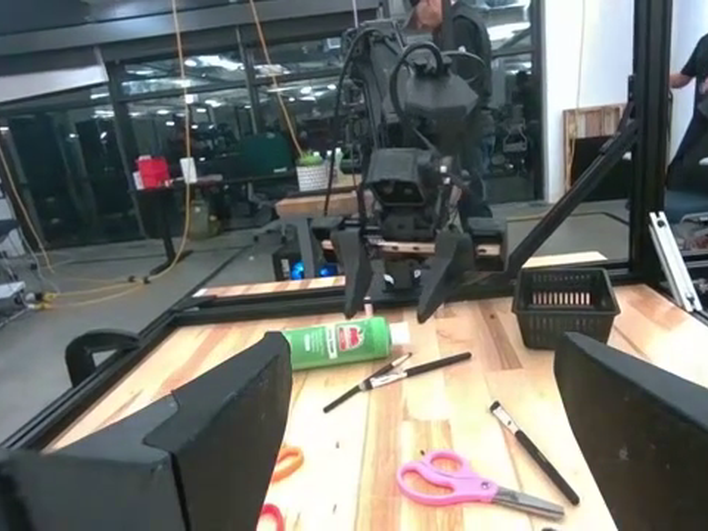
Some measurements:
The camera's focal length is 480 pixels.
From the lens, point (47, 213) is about 4.202 meters away.
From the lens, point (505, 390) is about 0.466 meters away.
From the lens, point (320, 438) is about 0.440 meters away.
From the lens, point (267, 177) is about 3.707 meters away.
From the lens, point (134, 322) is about 3.112 meters away.
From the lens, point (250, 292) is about 0.843 meters away.
